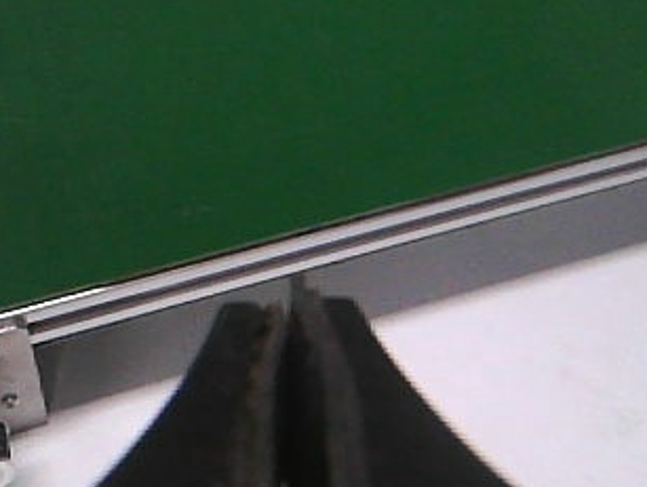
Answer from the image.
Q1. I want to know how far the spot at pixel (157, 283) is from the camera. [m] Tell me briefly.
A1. The distance between the lens and the spot at pixel (157, 283) is 0.294 metres.

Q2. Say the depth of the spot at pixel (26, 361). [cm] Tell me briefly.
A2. Relative to the camera, the spot at pixel (26, 361) sits at a depth of 29.9 centimetres.

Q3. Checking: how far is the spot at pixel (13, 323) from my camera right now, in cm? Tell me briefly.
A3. From where the picture was taken, the spot at pixel (13, 323) is about 28.3 centimetres away.

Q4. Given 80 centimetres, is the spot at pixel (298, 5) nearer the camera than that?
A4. yes

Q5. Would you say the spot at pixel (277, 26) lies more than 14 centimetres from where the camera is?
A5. yes

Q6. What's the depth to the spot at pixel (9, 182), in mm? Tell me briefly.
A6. From the viewpoint of this photo, the spot at pixel (9, 182) is 303 millimetres away.

